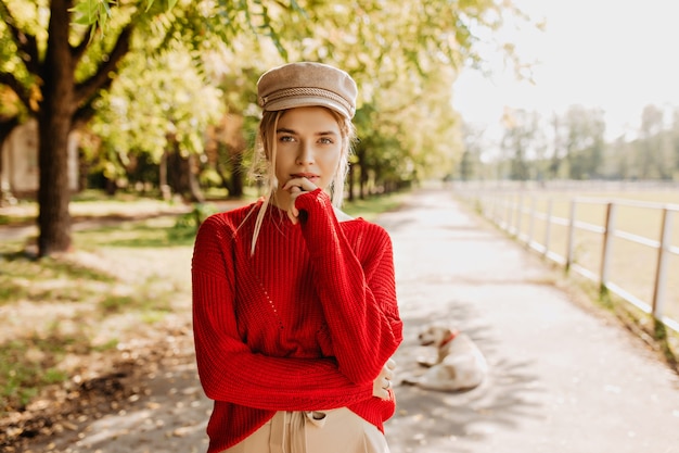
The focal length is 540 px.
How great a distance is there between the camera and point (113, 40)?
8875 mm

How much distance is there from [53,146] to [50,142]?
7 cm

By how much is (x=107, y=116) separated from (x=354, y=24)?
7.08 meters

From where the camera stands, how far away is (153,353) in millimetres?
5414

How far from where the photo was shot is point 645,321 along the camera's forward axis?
5906mm

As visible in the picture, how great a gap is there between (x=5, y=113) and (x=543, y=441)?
20.0m

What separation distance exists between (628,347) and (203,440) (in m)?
4.18

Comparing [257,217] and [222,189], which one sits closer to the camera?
[257,217]

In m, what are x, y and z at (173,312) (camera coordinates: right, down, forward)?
(-2.16, 1.11, 6.95)

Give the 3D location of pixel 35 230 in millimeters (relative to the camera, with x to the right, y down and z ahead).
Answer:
(-8051, 115, 14172)

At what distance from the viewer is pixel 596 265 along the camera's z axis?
1077cm

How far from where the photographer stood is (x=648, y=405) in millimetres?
3984

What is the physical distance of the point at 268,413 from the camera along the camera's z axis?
1503 mm

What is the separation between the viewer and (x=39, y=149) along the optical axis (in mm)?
8359

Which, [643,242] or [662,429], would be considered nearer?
[662,429]

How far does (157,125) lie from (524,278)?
28.5 feet

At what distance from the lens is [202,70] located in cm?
533

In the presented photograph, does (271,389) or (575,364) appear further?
(575,364)

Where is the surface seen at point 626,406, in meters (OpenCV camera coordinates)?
(2.14, 1.34, 3.99)

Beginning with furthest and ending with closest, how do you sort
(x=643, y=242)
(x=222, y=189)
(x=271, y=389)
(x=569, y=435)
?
(x=222, y=189), (x=643, y=242), (x=569, y=435), (x=271, y=389)

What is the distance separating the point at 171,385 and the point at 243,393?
3445 millimetres

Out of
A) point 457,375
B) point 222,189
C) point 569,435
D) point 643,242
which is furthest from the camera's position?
point 222,189

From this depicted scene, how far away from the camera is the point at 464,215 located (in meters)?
24.3
